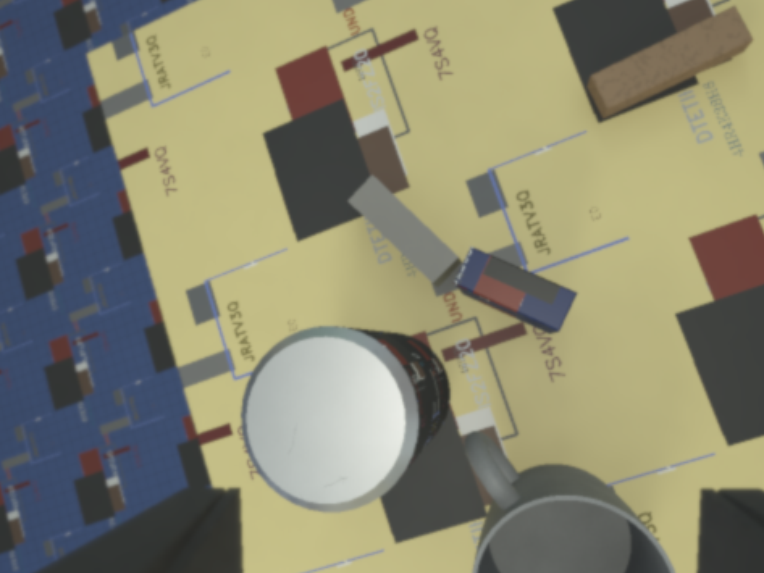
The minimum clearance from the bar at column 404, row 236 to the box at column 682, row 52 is 10.5 centimetres.
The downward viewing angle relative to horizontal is 77 degrees.
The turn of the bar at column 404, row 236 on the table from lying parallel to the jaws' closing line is 45 degrees.
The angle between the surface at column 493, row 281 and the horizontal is 0 degrees.
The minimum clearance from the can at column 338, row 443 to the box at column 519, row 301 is 3.4 centimetres.
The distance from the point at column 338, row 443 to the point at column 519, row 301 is 10.2 centimetres.
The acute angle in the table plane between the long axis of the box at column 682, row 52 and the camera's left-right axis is 23 degrees.
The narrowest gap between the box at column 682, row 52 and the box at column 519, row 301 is 9.7 centimetres.
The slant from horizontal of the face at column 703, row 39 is 0 degrees.
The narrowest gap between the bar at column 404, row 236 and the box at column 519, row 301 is 0.8 centimetres.
